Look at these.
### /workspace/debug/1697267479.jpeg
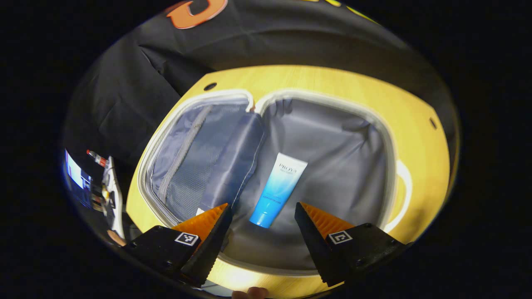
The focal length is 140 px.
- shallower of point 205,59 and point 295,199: point 295,199
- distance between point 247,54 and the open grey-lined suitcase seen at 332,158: 46.5 cm
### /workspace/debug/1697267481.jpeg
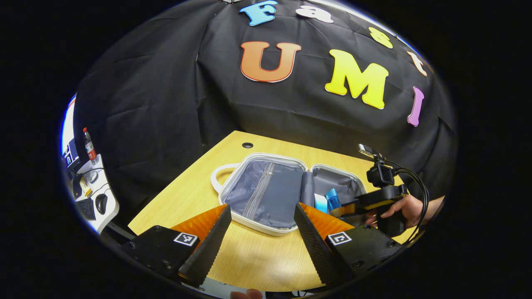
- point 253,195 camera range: 29.6 cm
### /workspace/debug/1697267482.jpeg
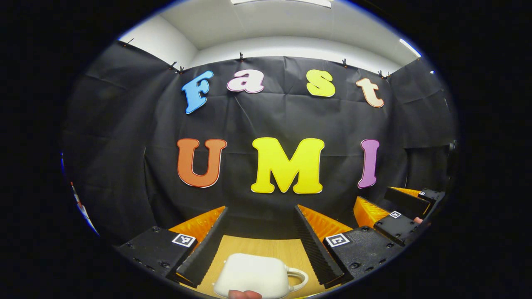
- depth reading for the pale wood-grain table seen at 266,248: 46.8 cm
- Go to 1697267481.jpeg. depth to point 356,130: 55.3 cm
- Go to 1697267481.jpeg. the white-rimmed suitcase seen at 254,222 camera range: 22.5 cm
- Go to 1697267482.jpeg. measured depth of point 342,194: 53.7 cm
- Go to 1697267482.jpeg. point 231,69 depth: 66.4 cm
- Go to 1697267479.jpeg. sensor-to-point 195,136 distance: 24.3 cm
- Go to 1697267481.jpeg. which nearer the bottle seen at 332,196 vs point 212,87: the bottle seen at 332,196
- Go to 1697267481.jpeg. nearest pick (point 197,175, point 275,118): point 197,175
